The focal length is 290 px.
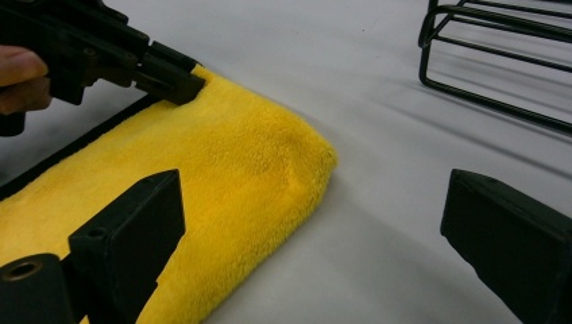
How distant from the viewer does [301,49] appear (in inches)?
8.98

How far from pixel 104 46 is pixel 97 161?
7.2cm

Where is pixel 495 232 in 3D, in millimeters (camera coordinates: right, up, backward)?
(53, -18, -73)

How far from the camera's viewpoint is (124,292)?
0.06m

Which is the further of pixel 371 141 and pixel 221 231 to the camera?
pixel 371 141

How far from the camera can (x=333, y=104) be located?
18.8 cm

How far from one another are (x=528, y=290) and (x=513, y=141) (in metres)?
0.11

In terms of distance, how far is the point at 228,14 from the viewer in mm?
287

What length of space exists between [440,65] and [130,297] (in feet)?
0.67

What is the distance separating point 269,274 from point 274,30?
0.663 feet

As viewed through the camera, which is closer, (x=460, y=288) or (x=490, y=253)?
(x=490, y=253)

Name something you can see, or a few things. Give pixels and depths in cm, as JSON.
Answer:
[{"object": "cloth", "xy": [223, 168], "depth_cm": 16.2}, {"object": "basket", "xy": [501, 69], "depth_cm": 17.3}]

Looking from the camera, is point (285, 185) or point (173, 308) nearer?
point (173, 308)

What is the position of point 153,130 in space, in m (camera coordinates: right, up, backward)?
(-0.087, 0.021, -0.193)

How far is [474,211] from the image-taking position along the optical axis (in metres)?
0.08

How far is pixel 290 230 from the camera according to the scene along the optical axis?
144mm

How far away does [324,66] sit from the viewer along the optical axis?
21.0cm

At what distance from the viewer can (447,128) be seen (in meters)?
0.16
